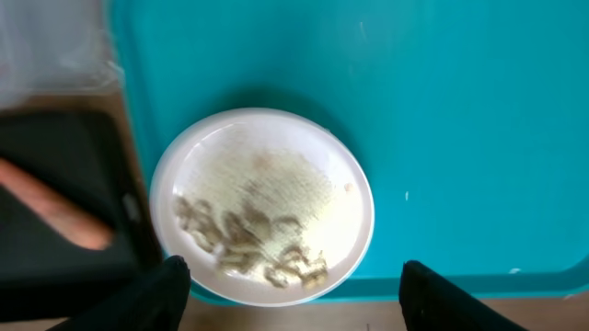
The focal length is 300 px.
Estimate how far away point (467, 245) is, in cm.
27.9
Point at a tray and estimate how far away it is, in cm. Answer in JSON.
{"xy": [443, 83], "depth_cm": 23.1}
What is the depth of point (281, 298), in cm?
28.6
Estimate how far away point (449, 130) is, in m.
0.24
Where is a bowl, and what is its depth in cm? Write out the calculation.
Pixel: (205, 175)
Edge pixels: (162, 157), (362, 257)
Apparent size = sqrt((362 - 162)**2 + (257 - 157)**2) = 224 px
Actual size ~ 19.1 cm
Distance from the camera = focal length * actual size / apparent size = 300 * 19.1 / 224 = 25.6 cm
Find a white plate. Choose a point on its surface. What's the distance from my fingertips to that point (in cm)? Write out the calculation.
Where the fingertips would meet: pixel (292, 272), depth ~ 9.5 cm
White plate: pixel (274, 130), depth ~ 23.5 cm
Ahead = object depth - fingertip depth = 23.5 - 9.5 = 14.0 cm
Right of the fingertips ~ -1.5 cm
Down from the fingertips ~ -6.2 cm
Straight-line distance = sqrt(ahead**2 + right**2 + down**2) = sqrt(14.0**2 + (-1.5)**2 + (-6.2)**2) = 15.4 cm
